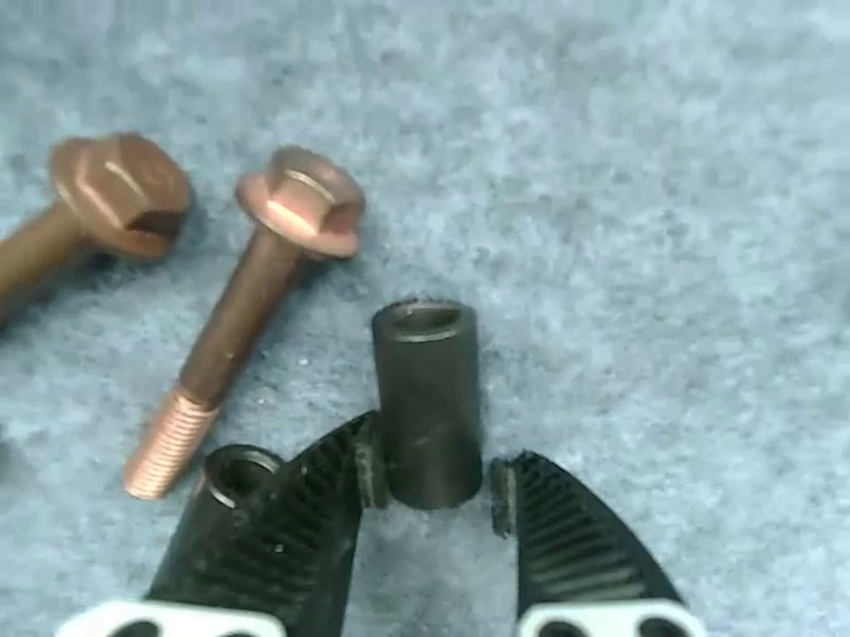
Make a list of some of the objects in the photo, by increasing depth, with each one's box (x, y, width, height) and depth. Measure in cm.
- copper flange bolt: [125, 146, 240, 354], 8.3 cm
- copper flange bolt: [0, 133, 191, 192], 8.4 cm

